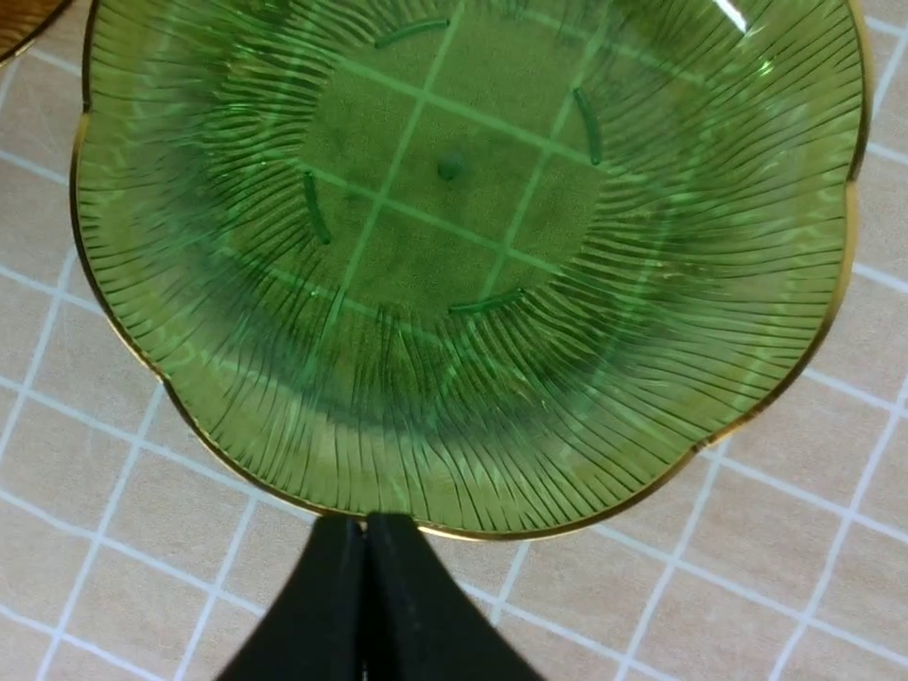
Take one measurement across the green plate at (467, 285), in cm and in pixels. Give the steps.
True size ~ 24.0 cm
Edges: (83, 270), (850, 270)
Size in pixels = 850 - 83 = 767 px
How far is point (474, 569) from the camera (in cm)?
31.4
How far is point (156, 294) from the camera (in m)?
0.296
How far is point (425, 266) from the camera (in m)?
0.312
